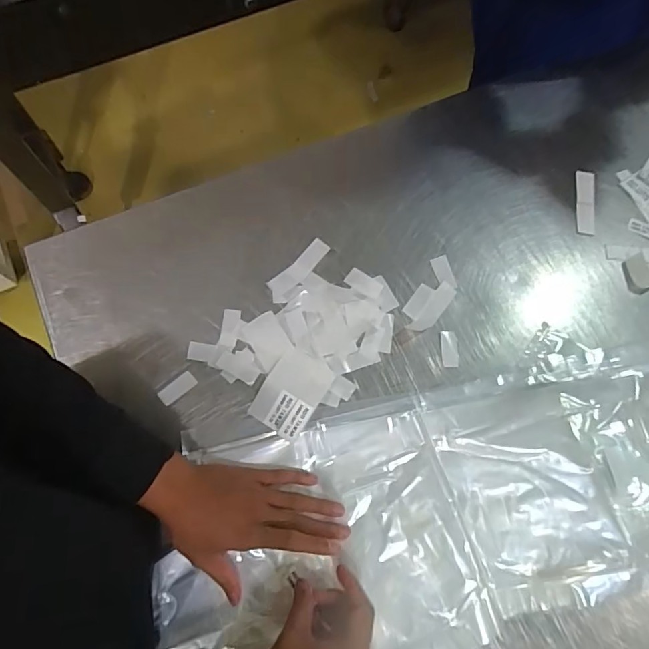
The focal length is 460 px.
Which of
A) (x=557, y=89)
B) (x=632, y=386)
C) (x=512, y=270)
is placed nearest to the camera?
(x=632, y=386)

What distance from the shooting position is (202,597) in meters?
0.45

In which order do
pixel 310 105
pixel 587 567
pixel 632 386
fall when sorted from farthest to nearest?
pixel 310 105, pixel 632 386, pixel 587 567

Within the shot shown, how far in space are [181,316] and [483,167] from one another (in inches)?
16.67

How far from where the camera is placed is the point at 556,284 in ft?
1.82

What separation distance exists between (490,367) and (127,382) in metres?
0.41

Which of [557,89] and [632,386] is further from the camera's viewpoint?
[557,89]

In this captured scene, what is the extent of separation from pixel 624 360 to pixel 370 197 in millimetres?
353

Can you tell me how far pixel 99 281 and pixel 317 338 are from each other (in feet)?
0.86

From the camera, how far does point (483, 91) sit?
1.997 ft

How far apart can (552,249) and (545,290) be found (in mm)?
56

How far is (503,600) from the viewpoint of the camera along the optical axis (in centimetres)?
44.6

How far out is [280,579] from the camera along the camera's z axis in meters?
0.45

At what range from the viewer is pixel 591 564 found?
441mm

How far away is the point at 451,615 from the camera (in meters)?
0.43

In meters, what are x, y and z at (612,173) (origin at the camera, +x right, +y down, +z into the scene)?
(0.375, -0.197, 0.594)

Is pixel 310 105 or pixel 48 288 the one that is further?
pixel 310 105

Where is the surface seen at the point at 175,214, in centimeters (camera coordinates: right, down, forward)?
(-18.6, -13.7, 56.8)

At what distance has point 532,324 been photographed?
1.770 feet

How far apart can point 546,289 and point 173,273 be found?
449mm

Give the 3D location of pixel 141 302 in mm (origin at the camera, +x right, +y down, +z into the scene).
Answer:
(-209, -26, 524)

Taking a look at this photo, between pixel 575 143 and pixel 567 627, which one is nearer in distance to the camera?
pixel 567 627

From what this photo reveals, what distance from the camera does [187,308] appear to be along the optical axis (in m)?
0.53
